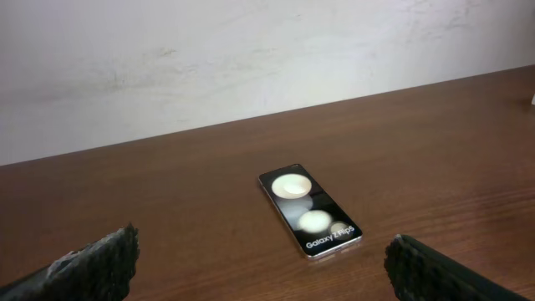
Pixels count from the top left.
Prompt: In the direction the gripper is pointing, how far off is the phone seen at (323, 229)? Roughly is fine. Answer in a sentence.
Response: To be level with the phone seen at (323, 229), the gripper must still advance 17 cm.

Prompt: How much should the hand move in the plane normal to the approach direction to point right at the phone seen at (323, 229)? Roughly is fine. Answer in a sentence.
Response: To line the gripper up with the phone seen at (323, 229) in its own frame, it should move 7 cm to the right and 15 cm down.

